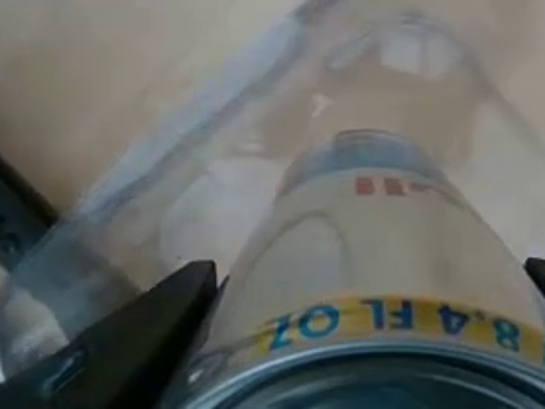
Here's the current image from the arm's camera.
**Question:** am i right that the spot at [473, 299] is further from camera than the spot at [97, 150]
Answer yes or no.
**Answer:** no

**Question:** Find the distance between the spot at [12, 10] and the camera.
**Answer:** 25.5 centimetres

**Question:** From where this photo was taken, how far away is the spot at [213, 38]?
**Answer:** 25.3 centimetres

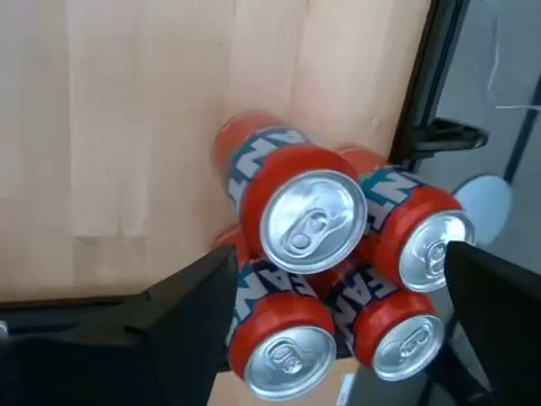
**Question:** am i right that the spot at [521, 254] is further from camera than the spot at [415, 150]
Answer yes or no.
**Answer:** yes

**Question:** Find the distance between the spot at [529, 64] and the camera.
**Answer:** 135.7 centimetres

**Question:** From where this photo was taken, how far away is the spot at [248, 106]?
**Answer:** 27.9 centimetres

